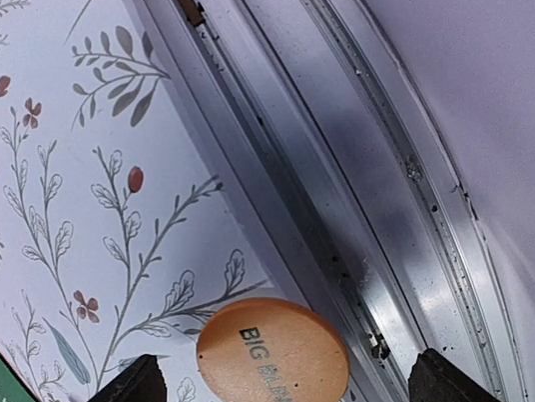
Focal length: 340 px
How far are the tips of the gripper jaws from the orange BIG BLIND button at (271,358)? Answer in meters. 0.010 meters
